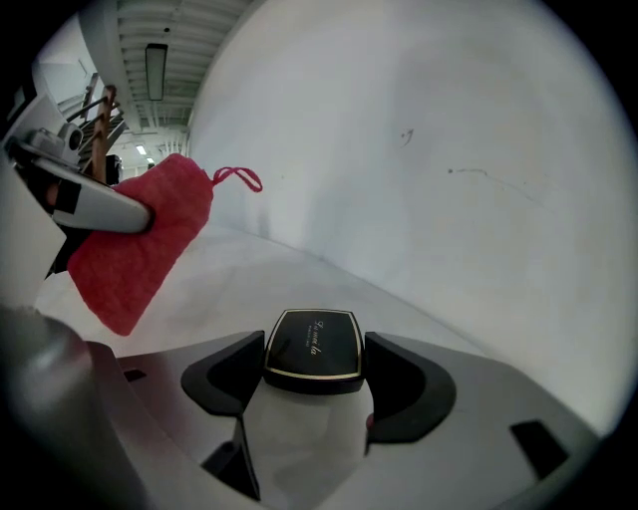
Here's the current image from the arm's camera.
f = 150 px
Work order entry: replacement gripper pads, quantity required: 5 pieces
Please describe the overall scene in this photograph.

A wide-angle view shows a gripper holding a small black item with gold-coloured edging and light lettering between two black fingers. To the left, a red cloth item with a loop hangs from another gripper-like device. A pale wall fills much of the background, and a ceiling with light fixtures is visible at the upper left.

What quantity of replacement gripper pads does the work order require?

5 pieces

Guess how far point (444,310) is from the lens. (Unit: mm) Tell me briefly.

I'd estimate 157 mm.

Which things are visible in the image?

Black item with gold edging, red cloth item, grippers, wall, ceiling lights

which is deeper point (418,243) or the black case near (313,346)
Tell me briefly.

Probably point (418,243).

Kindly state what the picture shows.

The picture shows a gripper holding a small black item with gold trim, with a red cloth item held to the left in front of a pale wall.

